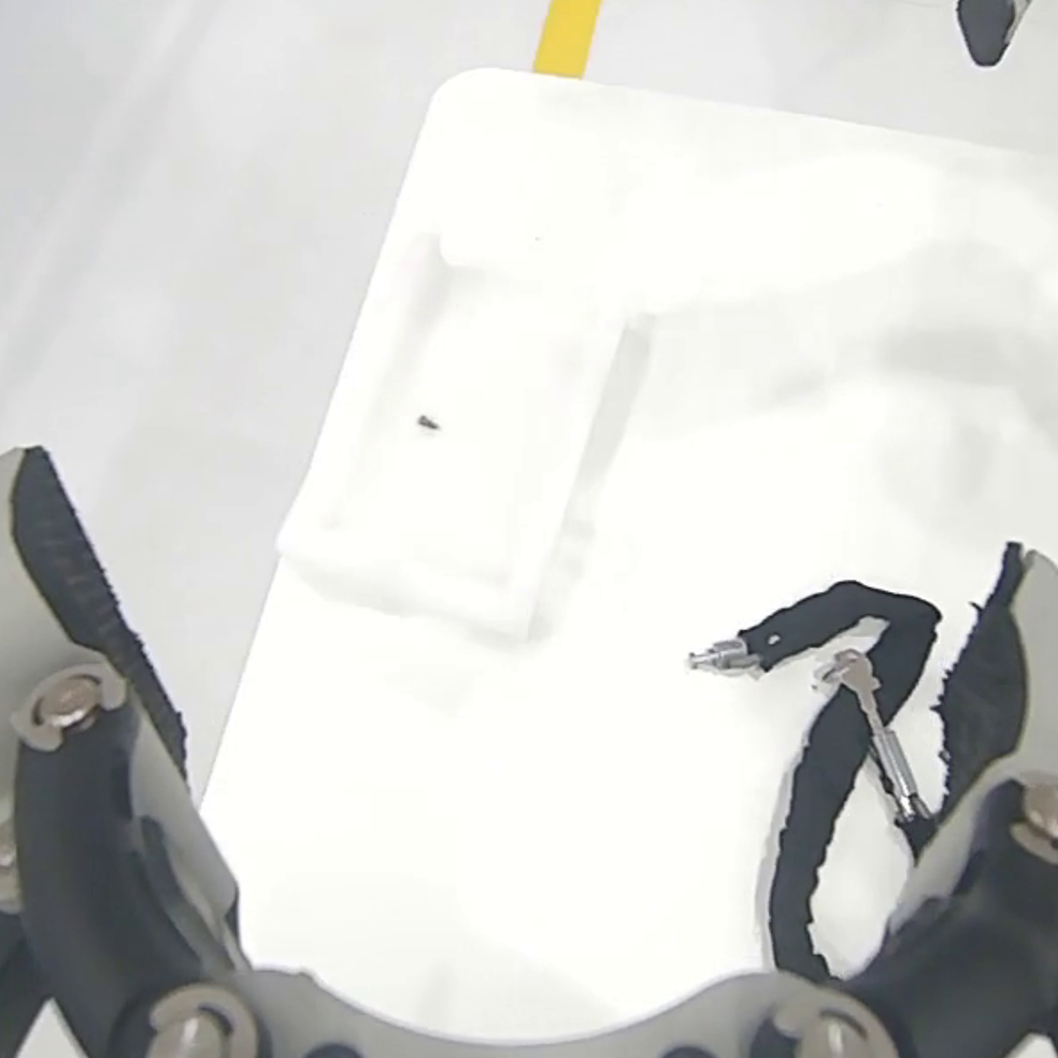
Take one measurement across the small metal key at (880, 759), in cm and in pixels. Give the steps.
True size: about 10.1 cm
Edge pixels: (838, 653), (905, 820)
Apparent size = sqrt((905 - 838)^2 + (820 - 653)^2) = 180 px
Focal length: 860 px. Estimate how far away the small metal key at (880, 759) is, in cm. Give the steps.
Depth = focal length * true size / apparent size = 860 * 10.1 / 180 = 48.3 cm
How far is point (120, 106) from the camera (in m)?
1.59
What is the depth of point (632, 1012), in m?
0.45
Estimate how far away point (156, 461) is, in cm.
128.0
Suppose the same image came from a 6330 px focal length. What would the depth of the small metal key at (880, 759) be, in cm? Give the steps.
Depth = focal length * true size / apparent size = 6330 * 10.1 / 180 = 355.2 cm
